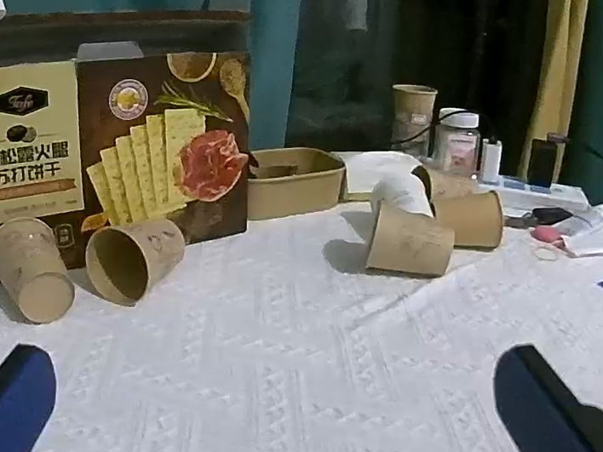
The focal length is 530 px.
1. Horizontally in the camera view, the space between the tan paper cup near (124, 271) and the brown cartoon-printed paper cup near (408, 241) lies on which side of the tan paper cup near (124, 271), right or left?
Right
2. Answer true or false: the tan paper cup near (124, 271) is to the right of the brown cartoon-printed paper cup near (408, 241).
False
